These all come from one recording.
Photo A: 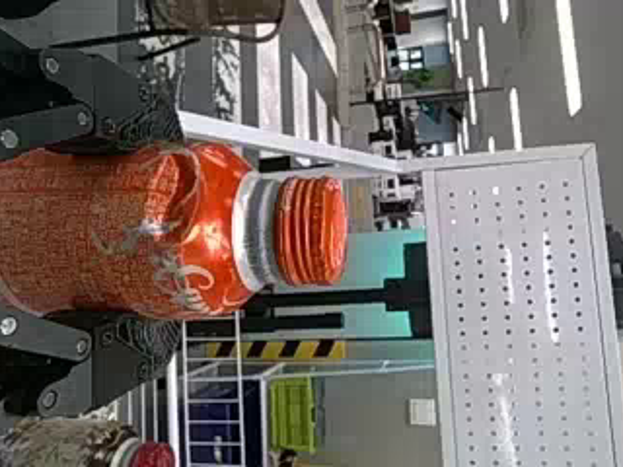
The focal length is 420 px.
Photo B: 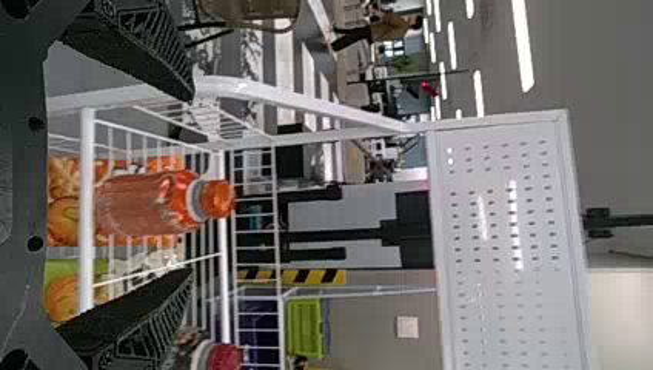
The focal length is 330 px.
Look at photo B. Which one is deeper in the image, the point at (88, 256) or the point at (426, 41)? point at (426, 41)
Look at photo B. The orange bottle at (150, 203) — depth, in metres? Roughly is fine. 0.3
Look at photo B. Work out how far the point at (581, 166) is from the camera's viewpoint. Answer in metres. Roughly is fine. 2.8
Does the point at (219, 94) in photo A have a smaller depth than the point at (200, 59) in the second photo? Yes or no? no
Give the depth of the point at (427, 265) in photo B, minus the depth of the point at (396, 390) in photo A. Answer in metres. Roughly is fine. -0.6
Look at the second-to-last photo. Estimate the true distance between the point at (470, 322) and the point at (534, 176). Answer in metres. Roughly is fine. 0.2
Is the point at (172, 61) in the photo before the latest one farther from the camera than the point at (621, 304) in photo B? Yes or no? yes
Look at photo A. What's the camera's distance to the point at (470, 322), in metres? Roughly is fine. 0.5
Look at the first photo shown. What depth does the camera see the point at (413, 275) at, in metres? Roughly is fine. 1.5
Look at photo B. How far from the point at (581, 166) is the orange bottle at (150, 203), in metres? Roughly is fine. 3.4
